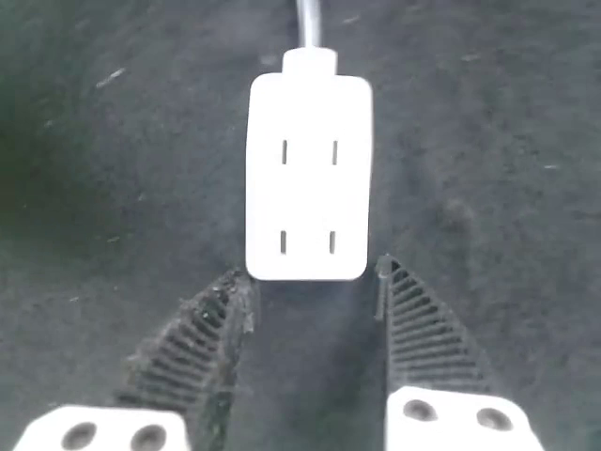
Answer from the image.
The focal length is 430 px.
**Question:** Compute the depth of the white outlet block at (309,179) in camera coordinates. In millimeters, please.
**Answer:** roughly 105 millimeters

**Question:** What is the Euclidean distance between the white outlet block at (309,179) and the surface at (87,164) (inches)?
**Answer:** roughly 2.5 inches

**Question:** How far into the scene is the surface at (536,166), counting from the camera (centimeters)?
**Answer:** roughly 12.3 centimeters

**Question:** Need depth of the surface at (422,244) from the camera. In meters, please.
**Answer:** roughly 0.125 meters

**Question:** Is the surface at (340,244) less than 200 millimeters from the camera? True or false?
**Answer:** true

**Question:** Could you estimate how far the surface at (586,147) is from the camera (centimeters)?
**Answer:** roughly 12.2 centimeters

